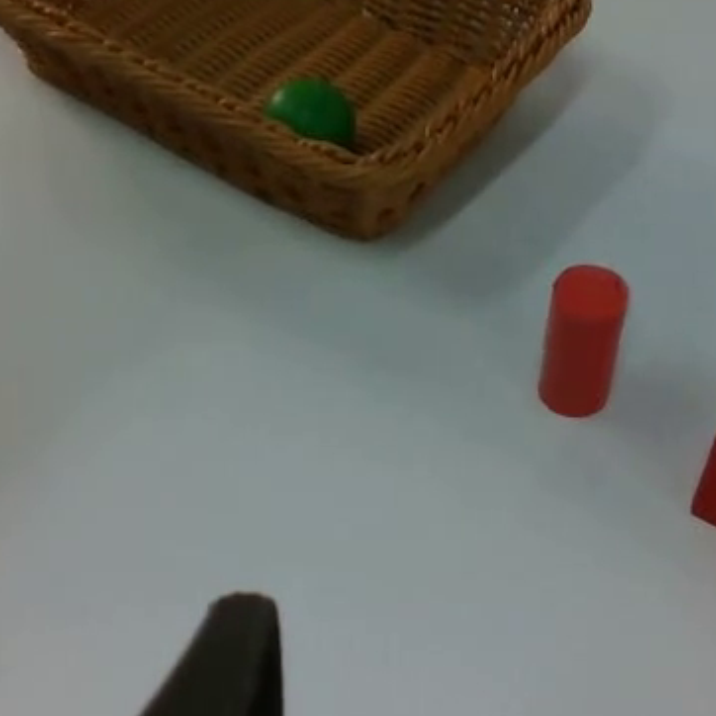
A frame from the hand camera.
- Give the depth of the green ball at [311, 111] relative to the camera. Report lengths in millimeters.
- around 540 mm
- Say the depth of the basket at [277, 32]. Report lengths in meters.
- around 0.657 m
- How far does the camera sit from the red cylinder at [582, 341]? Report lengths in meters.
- around 0.452 m
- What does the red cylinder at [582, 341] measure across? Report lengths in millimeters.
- around 28 mm
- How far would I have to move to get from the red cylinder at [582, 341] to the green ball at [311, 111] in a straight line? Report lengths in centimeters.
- around 17.1 cm
